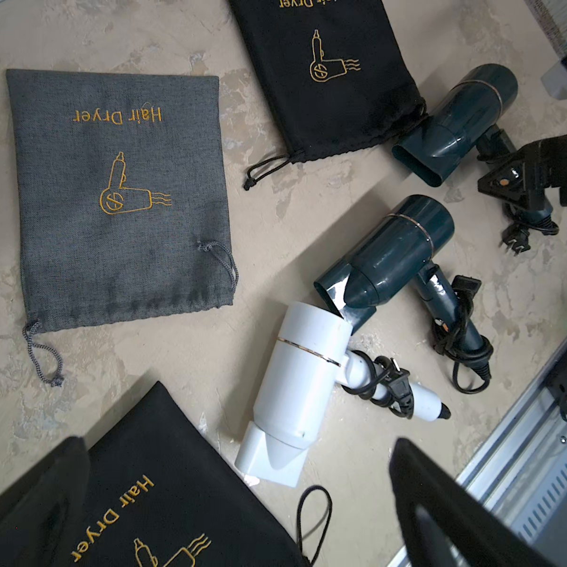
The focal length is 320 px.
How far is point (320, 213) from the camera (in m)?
0.38
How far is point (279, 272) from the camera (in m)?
0.36
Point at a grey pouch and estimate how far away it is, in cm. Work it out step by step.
Position in the image: (124, 225)
Endpoints: (20, 228), (227, 214)
Size in the image = sqrt((227 - 20)**2 + (228 - 214)**2) = 207 px
Physical size ~ 20.1 cm
Distance = focal length * physical size / size in the image = 320 * 20.1 / 207 = 31.1 cm
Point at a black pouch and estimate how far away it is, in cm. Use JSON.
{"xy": [339, 85], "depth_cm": 39.5}
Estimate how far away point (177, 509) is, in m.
0.30
